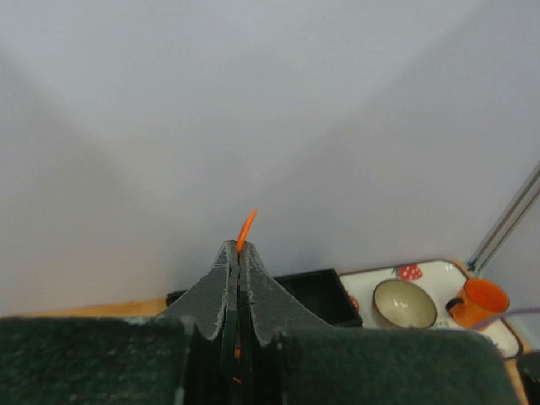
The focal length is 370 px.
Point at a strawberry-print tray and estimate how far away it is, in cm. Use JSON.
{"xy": [437, 276], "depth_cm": 90.0}
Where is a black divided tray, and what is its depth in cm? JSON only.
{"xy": [315, 287], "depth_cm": 85.1}
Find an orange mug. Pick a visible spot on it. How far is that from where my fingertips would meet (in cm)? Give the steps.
Where the fingertips would meet: at (239, 252), depth: about 14.9 cm
Orange mug: at (480, 301), depth: about 78.3 cm
Forward = object depth - fingertip depth = 78.3 - 14.9 = 63.4 cm
Right of the fingertips: about 51.7 cm
Down from the fingertips: about 18.8 cm
Total distance = sqrt(forward^2 + right^2 + down^2) = sqrt(63.4^2 + 51.7^2 + 18.8^2) = 83.9 cm
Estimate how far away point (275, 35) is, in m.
0.495
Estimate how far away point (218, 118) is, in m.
0.558
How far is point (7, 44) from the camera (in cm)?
43.7
